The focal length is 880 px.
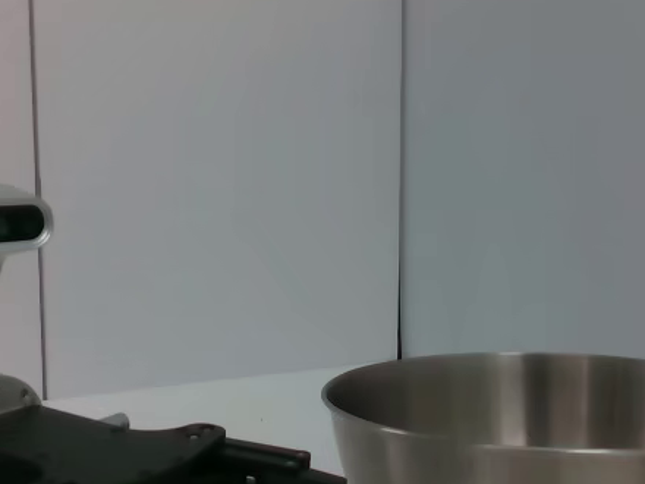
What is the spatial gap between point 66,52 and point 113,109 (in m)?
0.064

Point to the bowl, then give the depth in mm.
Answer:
(556, 478), 340 mm

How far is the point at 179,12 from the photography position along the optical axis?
0.881 metres

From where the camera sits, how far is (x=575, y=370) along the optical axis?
49.6 centimetres

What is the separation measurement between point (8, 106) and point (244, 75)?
0.750ft

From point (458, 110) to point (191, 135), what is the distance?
27.5 centimetres

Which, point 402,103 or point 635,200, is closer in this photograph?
point 635,200

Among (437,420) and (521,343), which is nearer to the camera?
(437,420)

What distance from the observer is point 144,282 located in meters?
0.884

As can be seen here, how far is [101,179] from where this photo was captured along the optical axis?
2.819ft

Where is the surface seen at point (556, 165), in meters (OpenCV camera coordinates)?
(0.214, -0.070, 0.811)

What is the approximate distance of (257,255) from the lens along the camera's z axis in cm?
93.6

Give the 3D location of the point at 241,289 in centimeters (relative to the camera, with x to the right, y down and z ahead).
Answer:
(-8.5, 5.0, 93.0)

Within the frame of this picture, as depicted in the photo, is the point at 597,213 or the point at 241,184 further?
the point at 241,184

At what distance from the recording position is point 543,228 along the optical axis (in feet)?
2.712

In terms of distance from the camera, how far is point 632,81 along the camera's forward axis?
731mm

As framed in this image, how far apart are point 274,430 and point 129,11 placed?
0.419 metres

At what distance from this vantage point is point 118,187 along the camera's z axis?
2.842 feet
